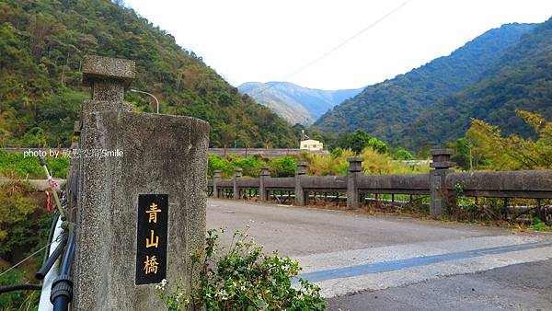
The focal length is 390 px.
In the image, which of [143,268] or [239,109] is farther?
[239,109]

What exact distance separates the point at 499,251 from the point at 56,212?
17.6 feet

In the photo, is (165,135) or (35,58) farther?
(35,58)

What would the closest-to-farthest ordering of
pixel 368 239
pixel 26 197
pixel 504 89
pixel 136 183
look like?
pixel 136 183 → pixel 368 239 → pixel 26 197 → pixel 504 89

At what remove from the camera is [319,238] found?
5.34m

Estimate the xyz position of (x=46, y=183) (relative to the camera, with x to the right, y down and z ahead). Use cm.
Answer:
(-402, 49, 688)

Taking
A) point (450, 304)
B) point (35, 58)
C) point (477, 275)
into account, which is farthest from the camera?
point (35, 58)

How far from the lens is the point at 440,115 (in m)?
54.8

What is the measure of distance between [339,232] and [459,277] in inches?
105

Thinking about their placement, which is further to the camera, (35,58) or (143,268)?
(35,58)

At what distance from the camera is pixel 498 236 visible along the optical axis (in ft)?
17.5

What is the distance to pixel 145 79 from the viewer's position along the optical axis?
69.8m

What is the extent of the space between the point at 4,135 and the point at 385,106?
6115cm

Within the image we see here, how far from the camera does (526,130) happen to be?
112 feet

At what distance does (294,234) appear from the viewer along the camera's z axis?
5.79 metres

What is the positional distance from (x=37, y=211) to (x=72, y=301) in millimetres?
5022

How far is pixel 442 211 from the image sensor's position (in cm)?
728

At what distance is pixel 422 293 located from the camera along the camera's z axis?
2.87m

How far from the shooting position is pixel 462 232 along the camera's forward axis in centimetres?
576

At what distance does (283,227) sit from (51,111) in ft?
163

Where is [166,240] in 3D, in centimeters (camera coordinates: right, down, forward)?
(-60, 47, 215)

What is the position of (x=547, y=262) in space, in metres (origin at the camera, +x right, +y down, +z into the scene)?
(2.61, 1.03, 3.77)

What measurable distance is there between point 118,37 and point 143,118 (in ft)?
267
